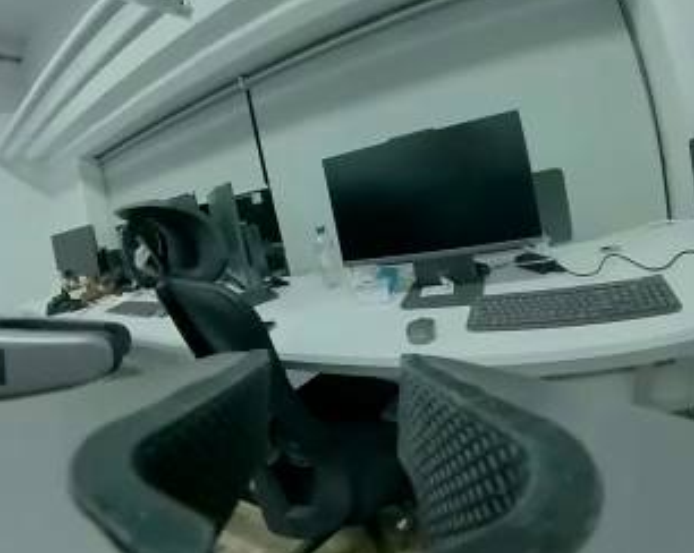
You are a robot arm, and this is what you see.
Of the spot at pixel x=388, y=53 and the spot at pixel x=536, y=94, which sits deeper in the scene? the spot at pixel x=388, y=53
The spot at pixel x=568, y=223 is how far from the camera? 97 cm
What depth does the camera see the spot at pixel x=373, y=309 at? 96 cm
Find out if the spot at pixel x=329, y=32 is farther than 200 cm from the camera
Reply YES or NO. NO
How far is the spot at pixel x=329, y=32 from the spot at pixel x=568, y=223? 125 cm
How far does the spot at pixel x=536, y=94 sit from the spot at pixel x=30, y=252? 395 cm
